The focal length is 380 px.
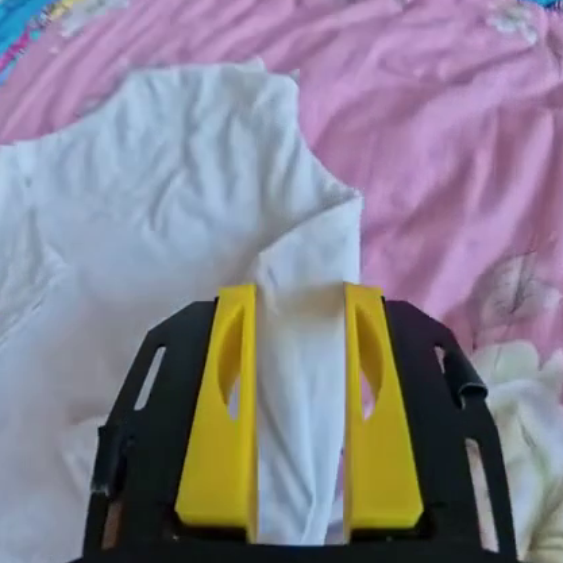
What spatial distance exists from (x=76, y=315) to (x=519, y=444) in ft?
1.069

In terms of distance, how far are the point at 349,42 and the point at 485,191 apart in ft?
0.593

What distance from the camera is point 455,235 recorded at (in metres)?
0.215

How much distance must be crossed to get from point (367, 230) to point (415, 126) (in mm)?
85

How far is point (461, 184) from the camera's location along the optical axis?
222 millimetres

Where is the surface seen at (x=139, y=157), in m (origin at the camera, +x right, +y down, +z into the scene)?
(-0.128, -0.111, 0.319)

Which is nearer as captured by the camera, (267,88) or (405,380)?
(405,380)

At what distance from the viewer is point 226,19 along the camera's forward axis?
1.202 feet

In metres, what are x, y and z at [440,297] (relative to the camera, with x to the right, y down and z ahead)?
(0.093, 0.009, 0.209)

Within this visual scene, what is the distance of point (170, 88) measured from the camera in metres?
0.333

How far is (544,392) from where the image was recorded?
173 mm

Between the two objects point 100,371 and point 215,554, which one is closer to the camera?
point 215,554

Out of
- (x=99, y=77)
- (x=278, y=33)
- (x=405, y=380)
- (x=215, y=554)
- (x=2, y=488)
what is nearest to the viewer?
(x=215, y=554)

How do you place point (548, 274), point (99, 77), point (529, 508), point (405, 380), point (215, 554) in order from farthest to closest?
point (99, 77), point (548, 274), point (529, 508), point (405, 380), point (215, 554)

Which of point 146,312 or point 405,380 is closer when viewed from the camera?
point 405,380

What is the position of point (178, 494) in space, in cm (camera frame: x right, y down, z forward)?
(-1.9, 3.9, 6.1)

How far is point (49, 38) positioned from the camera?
0.525 metres

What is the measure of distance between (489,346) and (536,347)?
1.10 inches

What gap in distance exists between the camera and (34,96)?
1.435ft

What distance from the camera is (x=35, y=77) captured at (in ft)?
1.529

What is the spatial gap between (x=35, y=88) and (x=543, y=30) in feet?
2.071

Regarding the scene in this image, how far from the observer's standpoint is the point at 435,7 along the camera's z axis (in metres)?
0.288

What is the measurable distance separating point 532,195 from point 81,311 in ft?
1.118
